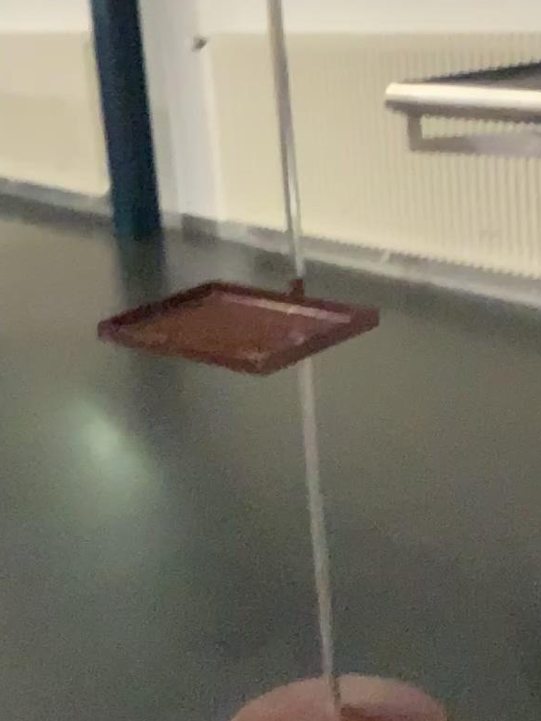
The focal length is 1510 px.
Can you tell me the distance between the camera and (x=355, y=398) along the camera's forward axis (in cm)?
389

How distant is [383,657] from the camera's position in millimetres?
2559

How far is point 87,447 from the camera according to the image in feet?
12.5

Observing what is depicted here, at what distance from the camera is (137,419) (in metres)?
3.98

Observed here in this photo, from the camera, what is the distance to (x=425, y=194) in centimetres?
488

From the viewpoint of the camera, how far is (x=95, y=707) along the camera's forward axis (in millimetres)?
2483

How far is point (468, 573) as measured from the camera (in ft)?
9.36

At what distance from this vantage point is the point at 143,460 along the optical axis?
12.0ft

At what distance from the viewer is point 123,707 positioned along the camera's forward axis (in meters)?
2.48
